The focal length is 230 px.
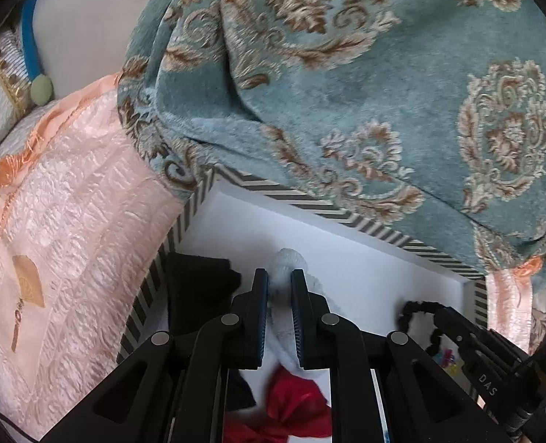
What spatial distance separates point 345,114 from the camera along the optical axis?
0.209 m

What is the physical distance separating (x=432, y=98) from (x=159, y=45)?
283 millimetres

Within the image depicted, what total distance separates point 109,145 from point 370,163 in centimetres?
28.9

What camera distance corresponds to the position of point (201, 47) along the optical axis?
6.13 inches

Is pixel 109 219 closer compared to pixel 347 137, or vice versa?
pixel 109 219

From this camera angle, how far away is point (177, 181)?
192mm

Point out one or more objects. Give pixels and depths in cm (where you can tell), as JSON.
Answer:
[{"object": "white fluffy scrunchie", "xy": [289, 259], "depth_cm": 13.3}, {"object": "red bow", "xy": [295, 397], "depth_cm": 11.9}, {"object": "teal patterned blanket", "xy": [353, 93], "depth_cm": 19.2}, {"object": "pink bedspread", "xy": [60, 222]}]

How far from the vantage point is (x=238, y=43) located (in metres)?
0.150

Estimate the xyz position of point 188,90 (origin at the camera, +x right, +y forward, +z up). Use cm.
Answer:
(-8.5, 18.8, 13.1)

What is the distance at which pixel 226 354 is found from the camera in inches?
2.56

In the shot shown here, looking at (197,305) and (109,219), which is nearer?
(197,305)

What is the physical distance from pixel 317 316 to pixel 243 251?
10.1 centimetres

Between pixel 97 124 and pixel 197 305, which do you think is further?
pixel 97 124

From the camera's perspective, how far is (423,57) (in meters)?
0.141

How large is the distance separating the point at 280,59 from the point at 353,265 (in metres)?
0.210

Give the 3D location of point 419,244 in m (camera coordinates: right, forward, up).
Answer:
(0.135, 0.177, -0.021)

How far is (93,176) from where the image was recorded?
6.89 inches

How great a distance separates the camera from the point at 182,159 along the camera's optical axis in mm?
197
